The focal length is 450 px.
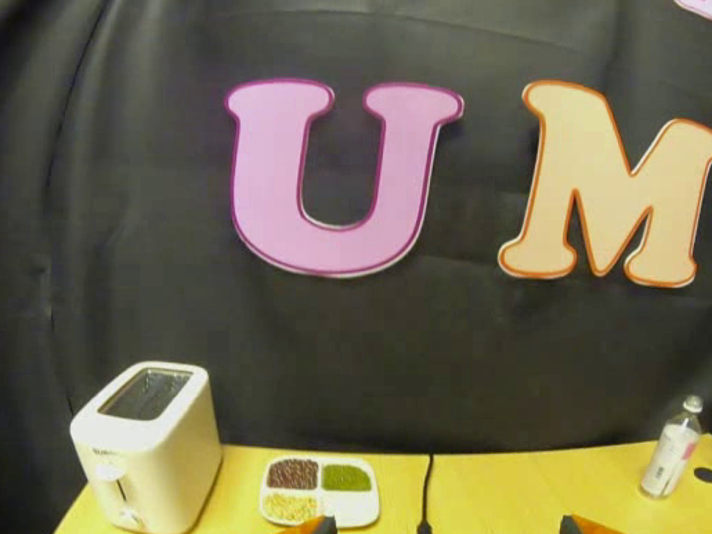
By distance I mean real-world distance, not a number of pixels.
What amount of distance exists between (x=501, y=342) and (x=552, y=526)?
0.299 metres

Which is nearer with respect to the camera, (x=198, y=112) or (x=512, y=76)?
(x=512, y=76)

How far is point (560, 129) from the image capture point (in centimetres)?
48.1

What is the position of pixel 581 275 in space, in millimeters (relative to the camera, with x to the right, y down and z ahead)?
(303, 7, 542)

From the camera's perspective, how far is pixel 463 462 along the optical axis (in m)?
0.588

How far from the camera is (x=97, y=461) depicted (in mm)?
374

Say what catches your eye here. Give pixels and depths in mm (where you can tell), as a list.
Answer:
- cable (426, 500)
- white toaster (147, 444): 382 mm

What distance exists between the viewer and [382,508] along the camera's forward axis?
0.483m

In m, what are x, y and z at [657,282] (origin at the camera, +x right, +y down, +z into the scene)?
(0.434, 0.013, 0.534)

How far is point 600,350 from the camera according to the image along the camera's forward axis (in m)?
0.575

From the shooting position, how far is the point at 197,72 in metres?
0.548

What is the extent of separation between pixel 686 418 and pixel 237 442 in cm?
68.9

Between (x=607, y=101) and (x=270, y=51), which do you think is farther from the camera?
(x=270, y=51)

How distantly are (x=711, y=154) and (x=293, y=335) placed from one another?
681 mm

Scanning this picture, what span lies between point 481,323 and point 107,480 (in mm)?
524

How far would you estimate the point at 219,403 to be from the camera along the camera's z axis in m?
0.647

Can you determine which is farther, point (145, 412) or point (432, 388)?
point (432, 388)

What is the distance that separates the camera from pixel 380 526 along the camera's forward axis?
44.6 cm
